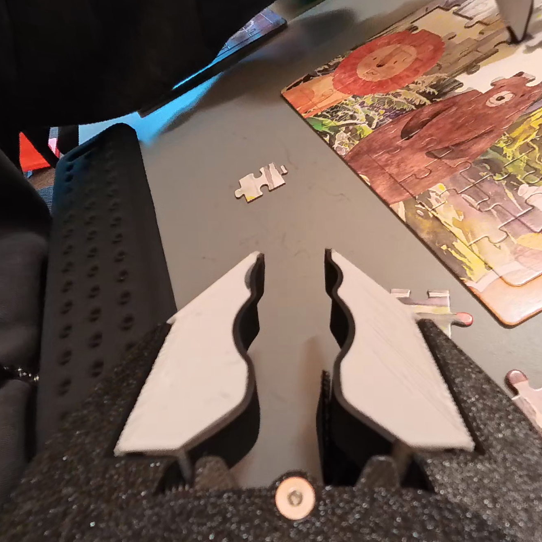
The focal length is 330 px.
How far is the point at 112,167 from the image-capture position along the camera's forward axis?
0.344m

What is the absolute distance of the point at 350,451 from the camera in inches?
2.83

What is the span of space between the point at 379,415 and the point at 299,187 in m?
0.215

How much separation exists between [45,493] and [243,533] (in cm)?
3.6

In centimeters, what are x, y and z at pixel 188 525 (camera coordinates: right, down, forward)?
(-1.2, 3.7, 4.8)

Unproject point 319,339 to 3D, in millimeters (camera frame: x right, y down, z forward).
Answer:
(29, 39, 184)

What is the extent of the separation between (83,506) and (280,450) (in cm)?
12.2

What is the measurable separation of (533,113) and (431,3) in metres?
0.196

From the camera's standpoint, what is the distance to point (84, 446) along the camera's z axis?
0.212 ft

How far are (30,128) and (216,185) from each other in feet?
0.786

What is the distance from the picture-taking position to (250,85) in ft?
1.224

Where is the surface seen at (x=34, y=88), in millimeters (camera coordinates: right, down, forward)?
(-214, -167, 334)

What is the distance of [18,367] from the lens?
0.801ft

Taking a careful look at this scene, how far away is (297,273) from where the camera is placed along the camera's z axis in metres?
0.215

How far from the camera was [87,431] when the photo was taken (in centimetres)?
6.8

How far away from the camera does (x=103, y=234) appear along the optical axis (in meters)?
0.286

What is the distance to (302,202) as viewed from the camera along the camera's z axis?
248mm
